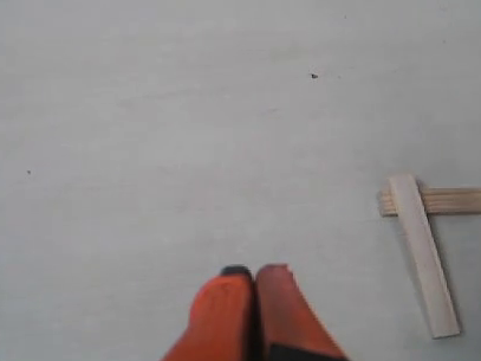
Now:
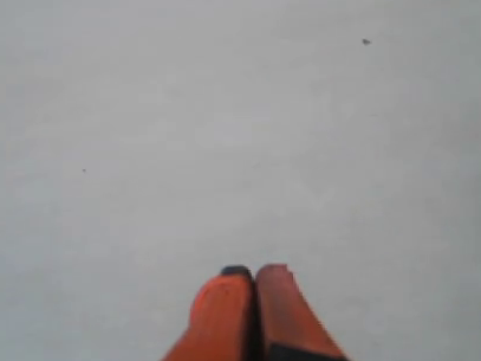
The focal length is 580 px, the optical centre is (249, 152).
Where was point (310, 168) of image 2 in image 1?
[245, 196]
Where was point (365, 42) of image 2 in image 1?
[312, 76]
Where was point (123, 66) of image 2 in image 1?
[71, 72]
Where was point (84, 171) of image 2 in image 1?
[19, 175]
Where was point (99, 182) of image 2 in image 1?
[34, 189]
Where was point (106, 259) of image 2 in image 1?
[32, 269]
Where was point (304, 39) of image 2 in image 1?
[254, 67]
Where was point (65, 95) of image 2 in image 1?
[8, 95]
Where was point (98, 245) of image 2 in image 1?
[25, 253]
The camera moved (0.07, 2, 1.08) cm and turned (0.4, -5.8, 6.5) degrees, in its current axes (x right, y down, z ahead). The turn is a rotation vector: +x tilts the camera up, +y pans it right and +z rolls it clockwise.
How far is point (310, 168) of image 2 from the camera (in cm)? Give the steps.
Same point in image 1: (245, 196)
Lens distortion: small
Corrected for the turn = (245, 196) rotated by (-0.4, 5.8, -6.5) degrees = (309, 197)
Parallax in y = 197 - 168 = 29 px
Pixels from centre = 197 - 152 = 45 px
Depth = (focal length * move down - pixels from centre * move ahead) / parallax = (580 * 2 - 45 * 1.08) / 29 = (1160 - 48.6) / 29 = 1111.4 / 29 = 38.3 cm
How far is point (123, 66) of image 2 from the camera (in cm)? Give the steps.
Same point in image 1: (71, 72)
Lens distortion: small
Corrected for the turn = (71, 72) rotated by (-0.4, 5.8, -6.5) degrees = (126, 95)
Parallax in y = 95 - 66 = 29 px
Pixels from centre = 95 - 152 = -57 px
Depth = (focal length * move down - pixels from centre * move ahead) / parallax = (580 * 2 - (-57) * 1.08) / 29 = (1160 - (-61.56)) / 29 = 1221.56 / 29 = 42.1 cm
